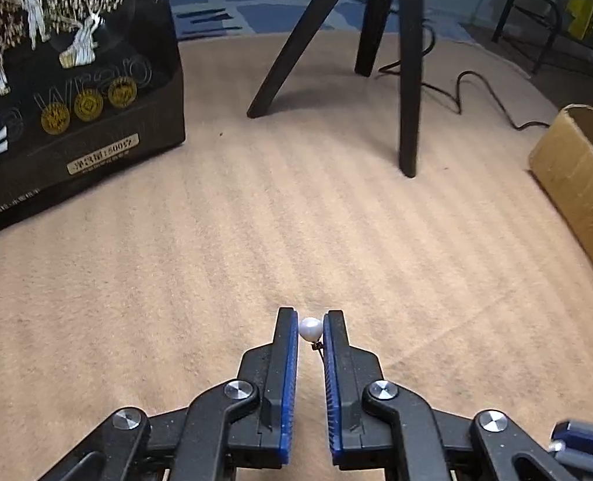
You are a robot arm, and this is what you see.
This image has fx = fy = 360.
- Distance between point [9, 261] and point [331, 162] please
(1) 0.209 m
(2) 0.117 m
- (1)
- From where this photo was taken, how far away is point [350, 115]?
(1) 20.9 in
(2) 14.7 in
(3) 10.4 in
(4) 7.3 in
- (3)
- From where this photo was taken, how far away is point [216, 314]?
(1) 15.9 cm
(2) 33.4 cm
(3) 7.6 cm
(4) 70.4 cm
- (1)
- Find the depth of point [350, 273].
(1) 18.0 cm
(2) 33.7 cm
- (1)
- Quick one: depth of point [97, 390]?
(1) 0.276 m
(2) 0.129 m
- (2)
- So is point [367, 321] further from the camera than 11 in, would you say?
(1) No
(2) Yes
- (1)
